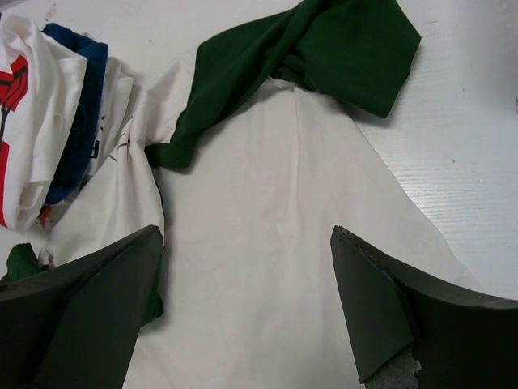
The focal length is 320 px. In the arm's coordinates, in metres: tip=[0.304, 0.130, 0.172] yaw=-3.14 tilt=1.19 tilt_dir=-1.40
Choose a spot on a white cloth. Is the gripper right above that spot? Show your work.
White cloth: pixel (38, 126)
Where the gripper would land: (318, 260)
Gap right in the image ~ -0.269 m
Gap up in the image ~ 0.136 m
Image right, in the arm's axes = (cos(yaw), sin(yaw)) = (cos(-3.14), sin(-3.14)) = (-1.000, -0.002)
Image up, in the arm's axes = (-sin(yaw), cos(yaw)) = (0.002, -1.000)
Move = gap right * image right + gap up * image up = -0.269 * (-1.000, -0.002) + 0.136 * (0.002, -1.000) = (0.269, -0.135) m
Goal = tip + move = (0.304, 0.130) + (0.269, -0.135) = (0.573, -0.005) m
Length of the move = sqrt(0.269**2 + (-0.135)**2) = 0.301 m
Lined up (within 0.02 m)? 0.301 >= 0.02, so no
